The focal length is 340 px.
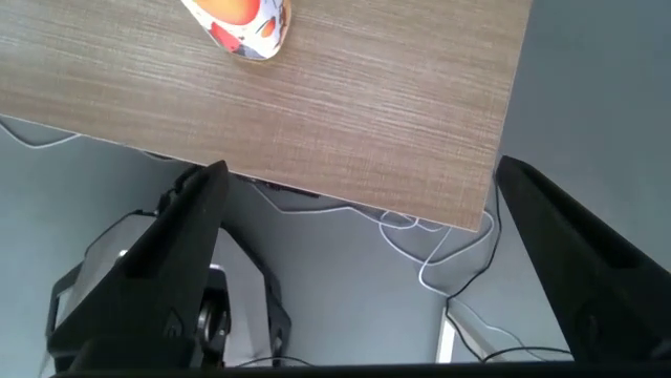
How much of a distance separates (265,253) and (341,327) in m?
0.320

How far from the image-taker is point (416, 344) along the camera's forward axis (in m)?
1.025

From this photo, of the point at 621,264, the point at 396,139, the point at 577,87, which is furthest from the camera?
the point at 577,87

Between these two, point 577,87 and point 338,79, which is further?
point 577,87

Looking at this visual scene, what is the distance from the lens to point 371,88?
1.000ft

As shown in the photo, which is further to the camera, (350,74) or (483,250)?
(483,250)

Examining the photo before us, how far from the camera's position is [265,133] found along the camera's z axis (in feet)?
0.998

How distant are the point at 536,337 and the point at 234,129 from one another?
3.604 feet

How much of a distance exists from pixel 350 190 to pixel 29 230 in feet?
3.968

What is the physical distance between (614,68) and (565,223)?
1280mm

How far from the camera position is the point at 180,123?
0.305 m

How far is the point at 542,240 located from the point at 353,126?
0.737 feet

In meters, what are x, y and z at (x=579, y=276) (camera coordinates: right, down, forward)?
(0.058, 0.022, 0.080)

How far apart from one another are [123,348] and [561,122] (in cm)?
120.6

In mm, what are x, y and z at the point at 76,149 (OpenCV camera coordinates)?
(-799, -112, 1052)

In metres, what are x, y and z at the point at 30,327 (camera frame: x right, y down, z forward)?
(-0.928, 0.434, 1.037)

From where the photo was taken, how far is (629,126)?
1.014 meters

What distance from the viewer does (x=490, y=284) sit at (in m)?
1.015

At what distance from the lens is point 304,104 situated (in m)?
0.305

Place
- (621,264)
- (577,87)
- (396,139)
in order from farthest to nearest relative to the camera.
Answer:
(577,87) > (396,139) > (621,264)

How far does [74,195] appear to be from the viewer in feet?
3.432

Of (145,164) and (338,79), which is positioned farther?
(145,164)

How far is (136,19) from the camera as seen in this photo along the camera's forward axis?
0.308m
